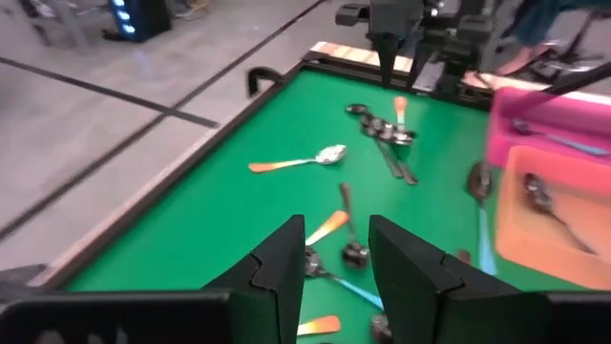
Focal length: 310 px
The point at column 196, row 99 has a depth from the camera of 220 cm.
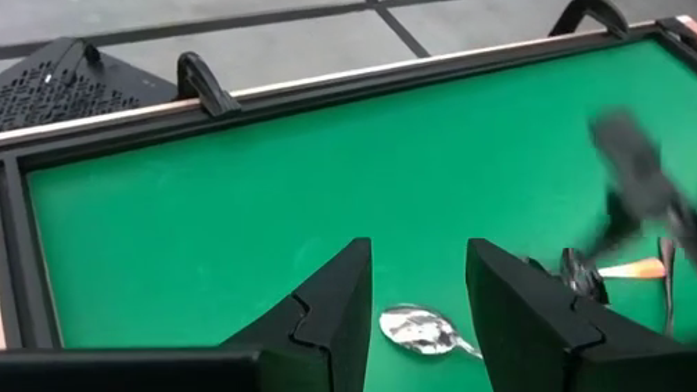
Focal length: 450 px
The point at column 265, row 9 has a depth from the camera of 191 cm.
